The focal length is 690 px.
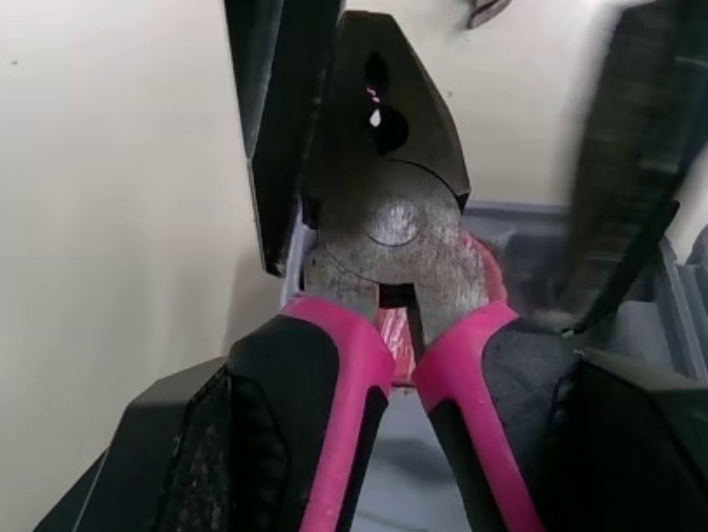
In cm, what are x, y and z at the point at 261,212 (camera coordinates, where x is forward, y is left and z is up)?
(9.8, 1.3, 0.7)

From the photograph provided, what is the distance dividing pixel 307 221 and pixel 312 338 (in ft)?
0.080

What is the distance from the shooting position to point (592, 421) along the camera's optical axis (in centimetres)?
7.8

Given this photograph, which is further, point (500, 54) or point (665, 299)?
point (500, 54)

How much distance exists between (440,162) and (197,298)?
124 millimetres

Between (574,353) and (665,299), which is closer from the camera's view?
(574,353)

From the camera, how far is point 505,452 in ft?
0.250

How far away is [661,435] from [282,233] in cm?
5.7

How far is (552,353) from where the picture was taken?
0.279ft

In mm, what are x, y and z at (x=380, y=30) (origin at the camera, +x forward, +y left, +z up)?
(123, -5, 41)

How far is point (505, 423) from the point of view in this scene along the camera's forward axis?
7.8cm

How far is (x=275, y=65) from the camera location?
9.0cm

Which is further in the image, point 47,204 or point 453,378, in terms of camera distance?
point 47,204

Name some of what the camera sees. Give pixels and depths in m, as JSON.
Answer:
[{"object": "pliers", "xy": [392, 219], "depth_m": 0.104}]

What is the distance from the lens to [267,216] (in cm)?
9.8

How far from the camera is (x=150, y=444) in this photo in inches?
2.72

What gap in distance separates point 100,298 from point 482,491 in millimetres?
169

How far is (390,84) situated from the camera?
4.70 inches
